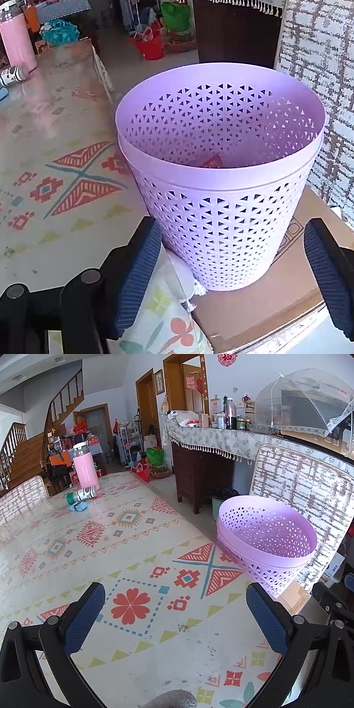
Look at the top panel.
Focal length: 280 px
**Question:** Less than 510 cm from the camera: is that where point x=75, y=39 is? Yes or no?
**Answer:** Yes

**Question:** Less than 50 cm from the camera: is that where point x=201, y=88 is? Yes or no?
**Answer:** Yes

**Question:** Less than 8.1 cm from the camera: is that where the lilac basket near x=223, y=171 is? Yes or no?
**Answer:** No

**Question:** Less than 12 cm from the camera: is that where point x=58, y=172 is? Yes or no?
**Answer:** No

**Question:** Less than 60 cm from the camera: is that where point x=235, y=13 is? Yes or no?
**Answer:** No

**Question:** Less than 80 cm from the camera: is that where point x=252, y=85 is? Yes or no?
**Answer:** Yes

